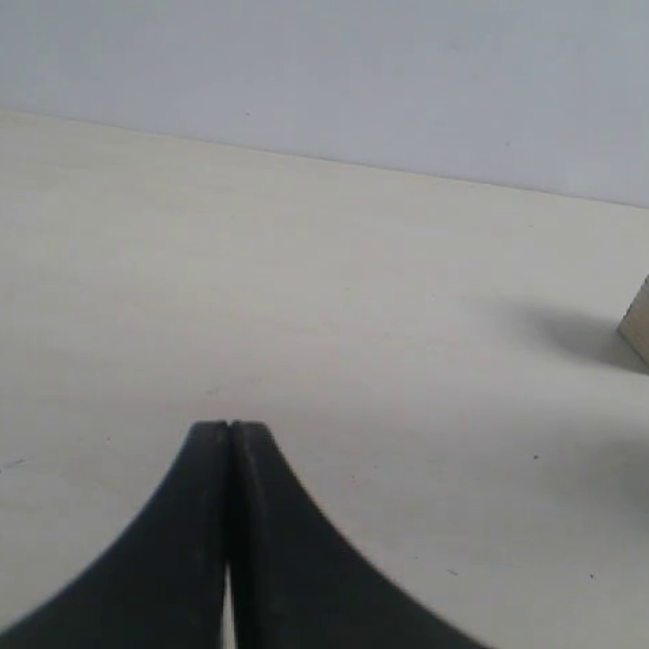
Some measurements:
What lateral offset separates the small pale wood cube near (641, 327) from the gripper's fingertips (centimeters)? A rough figure will do.
Answer: Right by 28 cm
Tell me whether the jaws would still fall short of the small pale wood cube near (641, 327) once pushed 50 cm along their axis. (yes/no)
Answer: No
